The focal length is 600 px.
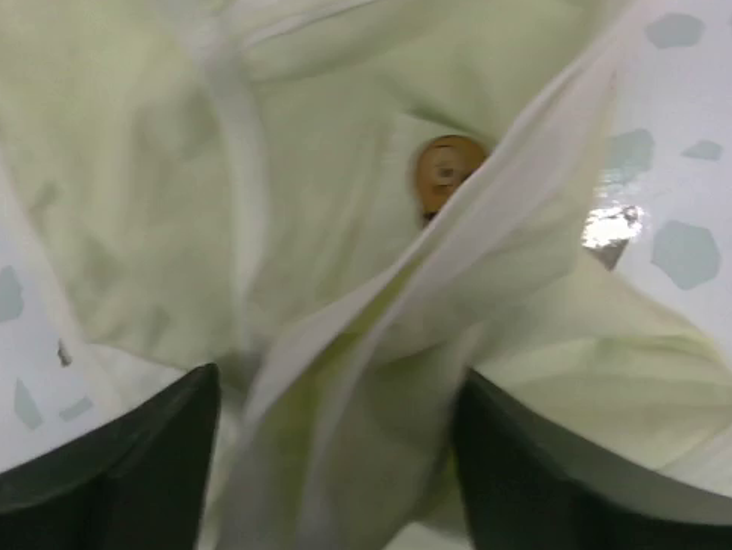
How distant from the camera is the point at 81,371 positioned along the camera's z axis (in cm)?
15.3

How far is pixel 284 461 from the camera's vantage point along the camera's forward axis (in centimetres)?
12.7

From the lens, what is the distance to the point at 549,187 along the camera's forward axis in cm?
10.5

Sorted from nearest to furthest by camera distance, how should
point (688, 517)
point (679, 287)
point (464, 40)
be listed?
point (688, 517)
point (464, 40)
point (679, 287)

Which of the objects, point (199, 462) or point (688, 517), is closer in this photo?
point (688, 517)

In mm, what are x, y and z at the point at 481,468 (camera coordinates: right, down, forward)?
(24, 40, 122)

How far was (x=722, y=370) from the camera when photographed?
14.3cm

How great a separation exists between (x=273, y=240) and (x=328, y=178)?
20 millimetres

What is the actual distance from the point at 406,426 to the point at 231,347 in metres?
0.05

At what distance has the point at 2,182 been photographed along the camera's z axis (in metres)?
0.14

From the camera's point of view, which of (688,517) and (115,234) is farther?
(115,234)

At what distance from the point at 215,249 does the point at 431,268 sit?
0.200ft

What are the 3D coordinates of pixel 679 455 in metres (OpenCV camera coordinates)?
(0.071, 0.041, 0.136)

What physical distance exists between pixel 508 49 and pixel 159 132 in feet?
0.25

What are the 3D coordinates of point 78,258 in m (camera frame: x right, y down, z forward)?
(-0.071, -0.004, 0.143)

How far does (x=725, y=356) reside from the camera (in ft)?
0.50

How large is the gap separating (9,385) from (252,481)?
0.08m

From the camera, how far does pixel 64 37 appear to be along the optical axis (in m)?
0.13

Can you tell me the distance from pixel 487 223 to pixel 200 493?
8.5cm

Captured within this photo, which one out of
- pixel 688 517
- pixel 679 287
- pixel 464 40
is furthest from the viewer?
pixel 679 287

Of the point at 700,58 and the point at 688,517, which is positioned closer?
the point at 688,517

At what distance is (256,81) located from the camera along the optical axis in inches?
5.16

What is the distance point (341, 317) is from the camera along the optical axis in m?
0.11
